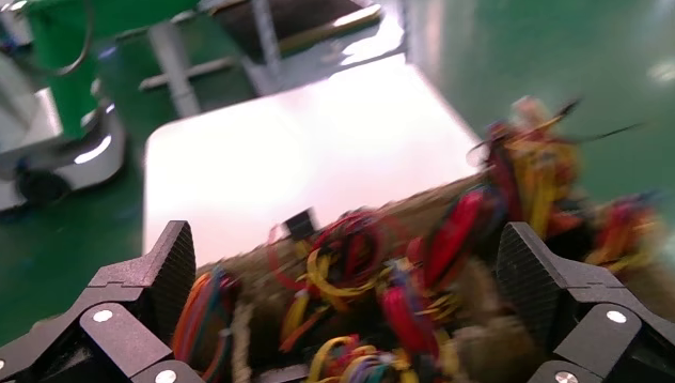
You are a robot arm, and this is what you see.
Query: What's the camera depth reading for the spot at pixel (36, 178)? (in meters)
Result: 1.77 m.
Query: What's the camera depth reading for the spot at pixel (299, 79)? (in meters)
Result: 1.64 m.
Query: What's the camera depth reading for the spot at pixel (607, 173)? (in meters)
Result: 1.69 m.
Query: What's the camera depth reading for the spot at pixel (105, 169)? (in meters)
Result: 1.91 m.
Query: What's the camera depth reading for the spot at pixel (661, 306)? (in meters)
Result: 0.27 m.
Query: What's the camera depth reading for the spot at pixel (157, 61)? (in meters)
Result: 2.84 m.
